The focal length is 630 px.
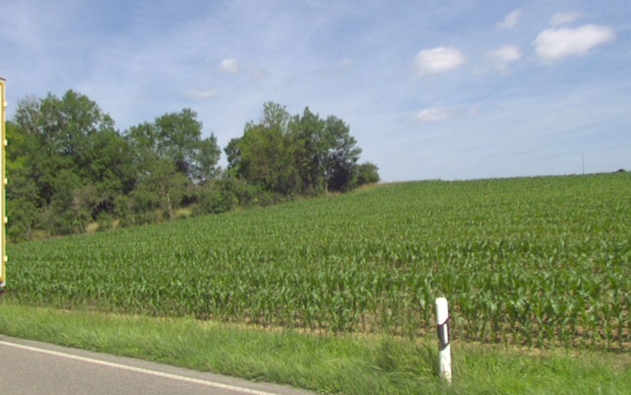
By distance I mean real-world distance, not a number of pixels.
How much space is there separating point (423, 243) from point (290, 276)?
7399 mm

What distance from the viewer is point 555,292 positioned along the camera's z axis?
1092 cm

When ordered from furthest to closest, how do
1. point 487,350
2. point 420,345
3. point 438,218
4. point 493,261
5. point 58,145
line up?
point 438,218 → point 493,261 → point 420,345 → point 487,350 → point 58,145

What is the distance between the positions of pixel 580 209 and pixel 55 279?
29801 millimetres

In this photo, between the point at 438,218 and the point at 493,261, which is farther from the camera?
the point at 438,218

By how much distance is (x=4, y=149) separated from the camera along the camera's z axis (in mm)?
7826

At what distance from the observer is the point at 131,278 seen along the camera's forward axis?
18.5 metres

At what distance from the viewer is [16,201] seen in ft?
25.9

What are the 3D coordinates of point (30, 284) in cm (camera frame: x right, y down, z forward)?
(-379, 111, 806)

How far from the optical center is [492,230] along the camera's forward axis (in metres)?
24.7

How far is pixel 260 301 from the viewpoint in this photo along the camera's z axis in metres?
13.3

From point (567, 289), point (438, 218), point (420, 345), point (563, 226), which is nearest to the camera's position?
point (420, 345)

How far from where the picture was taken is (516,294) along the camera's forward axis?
12176mm

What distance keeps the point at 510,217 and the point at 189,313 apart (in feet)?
72.1

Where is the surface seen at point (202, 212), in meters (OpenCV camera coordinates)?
(-14.27, 1.78, 78.93)

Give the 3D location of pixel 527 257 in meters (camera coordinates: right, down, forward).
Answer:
(5.57, 1.56, 17.45)

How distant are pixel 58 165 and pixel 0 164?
2.74ft

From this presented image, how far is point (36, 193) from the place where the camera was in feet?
26.6

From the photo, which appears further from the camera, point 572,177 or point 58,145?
point 572,177

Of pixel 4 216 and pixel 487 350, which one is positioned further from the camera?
pixel 487 350

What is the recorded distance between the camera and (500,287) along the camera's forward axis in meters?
11.6

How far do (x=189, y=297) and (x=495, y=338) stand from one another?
7.50m

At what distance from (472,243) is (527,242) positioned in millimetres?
2059
